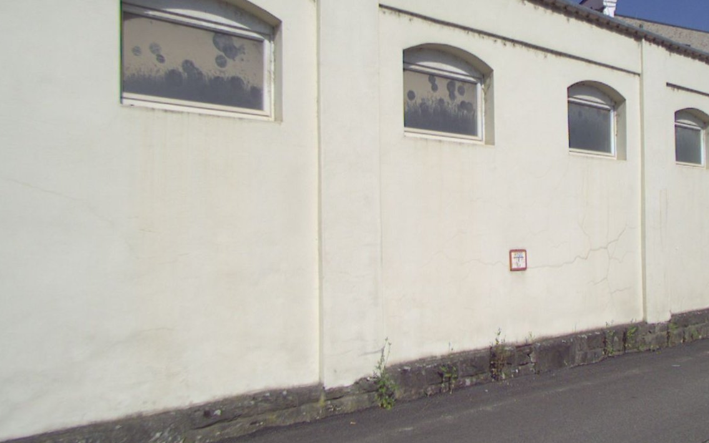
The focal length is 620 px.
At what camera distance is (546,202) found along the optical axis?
6611 mm

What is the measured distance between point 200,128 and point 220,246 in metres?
0.82

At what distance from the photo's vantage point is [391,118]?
18.1ft

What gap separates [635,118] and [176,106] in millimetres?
5649

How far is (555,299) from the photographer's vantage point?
6.62 m

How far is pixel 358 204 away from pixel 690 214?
5596mm

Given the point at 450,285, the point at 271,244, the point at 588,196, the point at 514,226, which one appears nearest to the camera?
the point at 271,244

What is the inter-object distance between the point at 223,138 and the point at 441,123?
7.51 ft

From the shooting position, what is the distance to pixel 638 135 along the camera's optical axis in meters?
7.55

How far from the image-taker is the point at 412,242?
5.61 m

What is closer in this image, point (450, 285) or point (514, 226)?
point (450, 285)

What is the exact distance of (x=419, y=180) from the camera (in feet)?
18.6

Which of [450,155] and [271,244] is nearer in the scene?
[271,244]

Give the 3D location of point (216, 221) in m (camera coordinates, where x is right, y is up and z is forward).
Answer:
(-0.98, 0.00, 4.64)

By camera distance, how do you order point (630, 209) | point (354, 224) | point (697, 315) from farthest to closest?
point (697, 315) > point (630, 209) > point (354, 224)

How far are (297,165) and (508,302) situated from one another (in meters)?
2.69

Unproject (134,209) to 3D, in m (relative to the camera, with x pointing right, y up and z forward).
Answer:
(-1.43, 0.08, 4.31)

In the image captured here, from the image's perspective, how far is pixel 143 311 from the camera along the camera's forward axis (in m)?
4.34

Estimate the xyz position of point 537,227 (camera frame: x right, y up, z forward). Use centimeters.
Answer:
(197, -6, 652)

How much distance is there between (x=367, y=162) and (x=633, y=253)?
164 inches

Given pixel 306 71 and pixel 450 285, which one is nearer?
pixel 306 71

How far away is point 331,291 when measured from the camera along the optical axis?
5.05m

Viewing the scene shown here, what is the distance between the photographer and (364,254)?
206 inches
